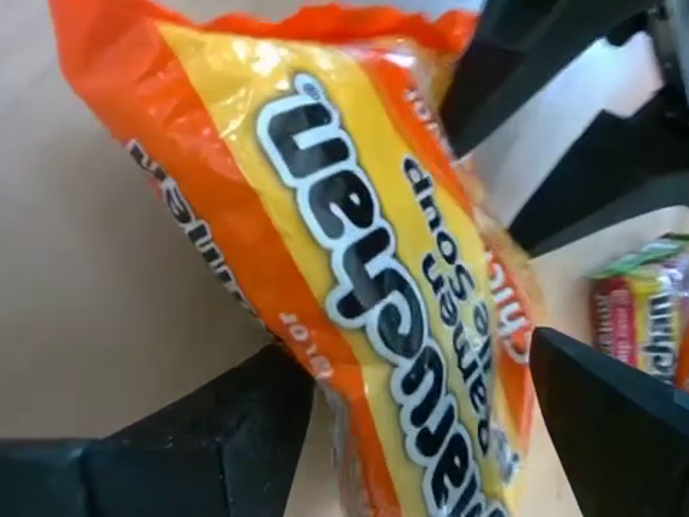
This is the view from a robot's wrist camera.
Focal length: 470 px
> Please report the left/right offset of the orange-yellow Maruchan packet at pixel (267,115) from the gripper.
Left by 2.6 cm.
> Gripper vs the orange-yellow Maruchan packet at pixel (267,115) in the camera picture: move up or move down to point straight at it?
Up.
